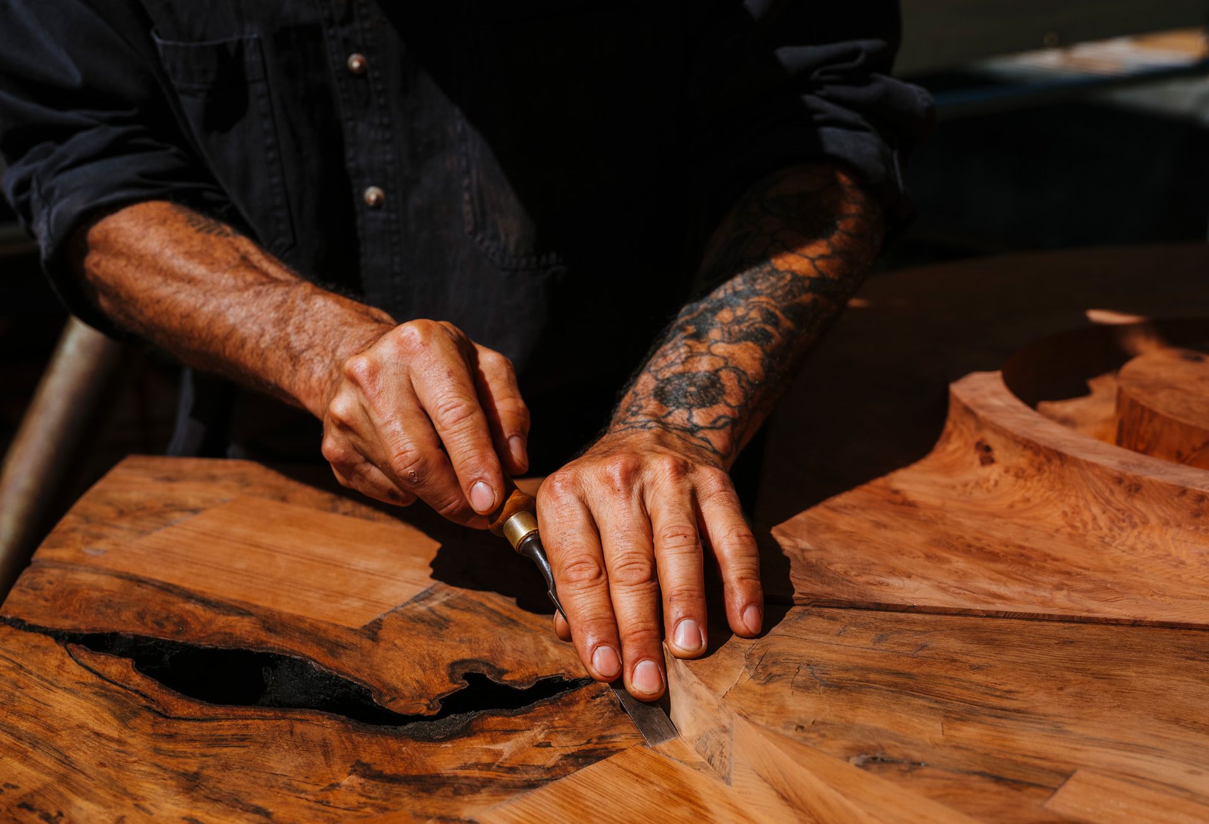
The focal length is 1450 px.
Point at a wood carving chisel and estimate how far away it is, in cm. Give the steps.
Location: (531, 549)
Endpoints: (504, 479), (662, 742)
Apparent size = √((662 − 504)² + (742 − 479)²) = 307 px
Actual size ≈ 18.5 cm
Depth = focal length × actual size / apparent size = 1450 × 18.5 / 307 = 87.4 cm
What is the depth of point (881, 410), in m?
1.13
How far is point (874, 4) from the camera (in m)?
1.16
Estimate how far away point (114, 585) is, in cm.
94.0
